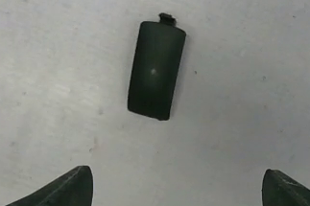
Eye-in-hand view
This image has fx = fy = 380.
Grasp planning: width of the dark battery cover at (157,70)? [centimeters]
~2.6 cm
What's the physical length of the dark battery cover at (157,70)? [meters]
~0.060 m
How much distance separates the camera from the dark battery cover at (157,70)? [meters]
~0.217 m
